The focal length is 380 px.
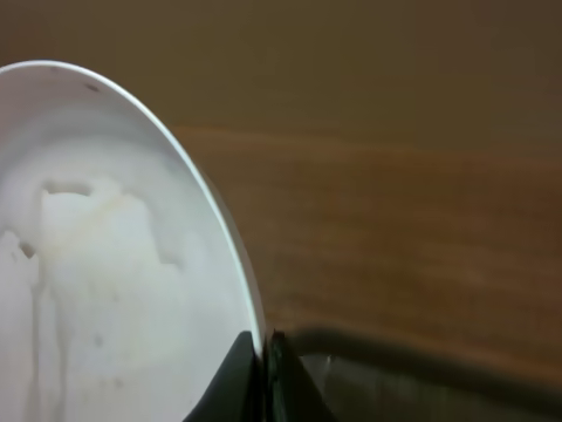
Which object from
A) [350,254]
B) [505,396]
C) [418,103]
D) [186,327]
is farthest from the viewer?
[418,103]

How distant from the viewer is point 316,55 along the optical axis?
387mm

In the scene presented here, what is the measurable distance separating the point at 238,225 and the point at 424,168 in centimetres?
20.3

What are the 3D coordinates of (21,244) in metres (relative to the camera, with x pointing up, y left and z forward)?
(-0.012, 0.097, 0.136)

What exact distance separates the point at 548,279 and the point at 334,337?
0.173m

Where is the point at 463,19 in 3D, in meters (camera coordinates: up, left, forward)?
(0.163, -0.154, 0.327)

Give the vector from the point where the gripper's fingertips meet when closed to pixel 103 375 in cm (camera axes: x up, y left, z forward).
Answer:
(-2.3, 5.7, 3.4)

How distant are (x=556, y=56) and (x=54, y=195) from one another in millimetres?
389

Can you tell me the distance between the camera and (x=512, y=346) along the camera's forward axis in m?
0.260

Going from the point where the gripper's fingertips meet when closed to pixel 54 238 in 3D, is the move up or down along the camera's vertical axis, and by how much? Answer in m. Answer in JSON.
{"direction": "up", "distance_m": 0.025}

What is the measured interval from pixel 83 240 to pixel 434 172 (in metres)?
0.354

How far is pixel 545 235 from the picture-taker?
0.325 meters

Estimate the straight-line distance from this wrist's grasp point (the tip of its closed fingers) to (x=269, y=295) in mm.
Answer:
214

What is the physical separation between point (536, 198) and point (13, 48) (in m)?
0.659

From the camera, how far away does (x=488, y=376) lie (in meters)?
0.232

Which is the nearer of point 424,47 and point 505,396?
point 505,396

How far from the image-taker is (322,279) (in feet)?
1.028

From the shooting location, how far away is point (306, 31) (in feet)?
1.225

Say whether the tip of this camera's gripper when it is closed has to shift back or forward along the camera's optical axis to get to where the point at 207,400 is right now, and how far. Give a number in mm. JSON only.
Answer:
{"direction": "back", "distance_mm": 34}

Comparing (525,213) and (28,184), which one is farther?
(525,213)

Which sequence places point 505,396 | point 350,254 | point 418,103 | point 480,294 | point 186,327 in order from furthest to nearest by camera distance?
1. point 418,103
2. point 350,254
3. point 480,294
4. point 505,396
5. point 186,327

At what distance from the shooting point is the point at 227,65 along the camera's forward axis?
0.425 metres

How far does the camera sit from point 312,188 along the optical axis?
1.307ft

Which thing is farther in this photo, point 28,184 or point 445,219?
point 445,219

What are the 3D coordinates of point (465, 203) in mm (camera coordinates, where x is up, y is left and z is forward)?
(7, -171, 361)

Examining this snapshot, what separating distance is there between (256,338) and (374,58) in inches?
13.80

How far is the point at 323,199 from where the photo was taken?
38.4 cm
